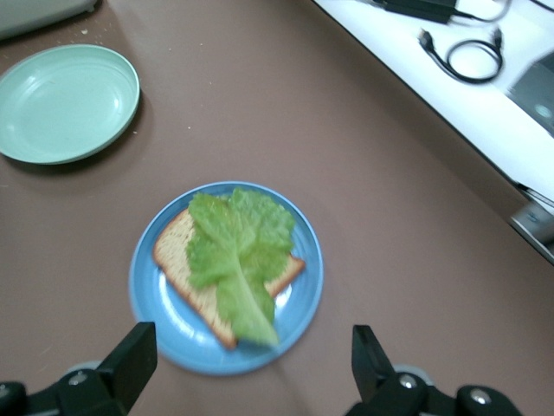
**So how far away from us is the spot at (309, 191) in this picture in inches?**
16

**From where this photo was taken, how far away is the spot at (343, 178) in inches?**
16

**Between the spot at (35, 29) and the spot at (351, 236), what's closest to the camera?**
spot at (351, 236)

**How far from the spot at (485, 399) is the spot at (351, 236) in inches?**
11

